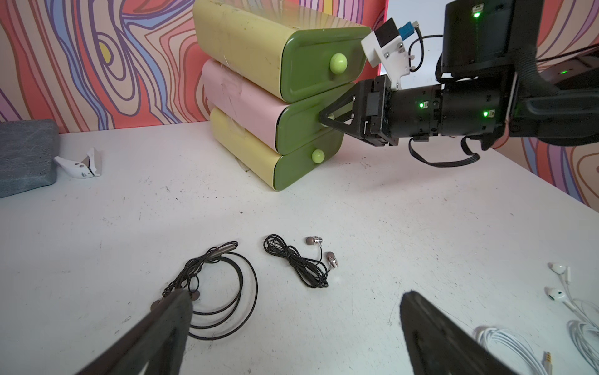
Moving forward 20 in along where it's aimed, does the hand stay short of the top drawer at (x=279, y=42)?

No

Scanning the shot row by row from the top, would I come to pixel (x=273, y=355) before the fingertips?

No

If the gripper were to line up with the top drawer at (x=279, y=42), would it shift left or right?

left

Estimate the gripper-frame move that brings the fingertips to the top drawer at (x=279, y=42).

0.9 in to the left, 4.5 in up and 8.0 in forward

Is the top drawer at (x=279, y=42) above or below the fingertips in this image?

Above

